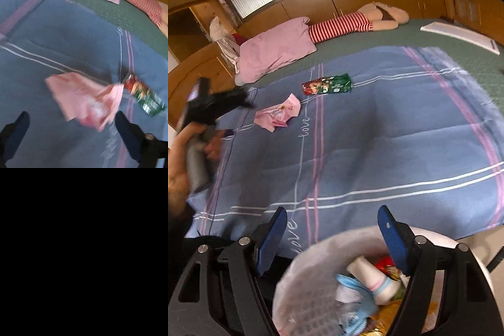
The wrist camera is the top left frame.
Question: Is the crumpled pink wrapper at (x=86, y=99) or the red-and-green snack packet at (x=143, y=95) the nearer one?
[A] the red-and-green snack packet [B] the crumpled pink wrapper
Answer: B

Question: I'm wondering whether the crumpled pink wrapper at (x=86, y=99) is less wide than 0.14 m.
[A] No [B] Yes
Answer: B

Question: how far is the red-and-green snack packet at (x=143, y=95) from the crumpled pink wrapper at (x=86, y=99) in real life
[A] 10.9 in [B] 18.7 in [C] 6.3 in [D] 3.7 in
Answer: C

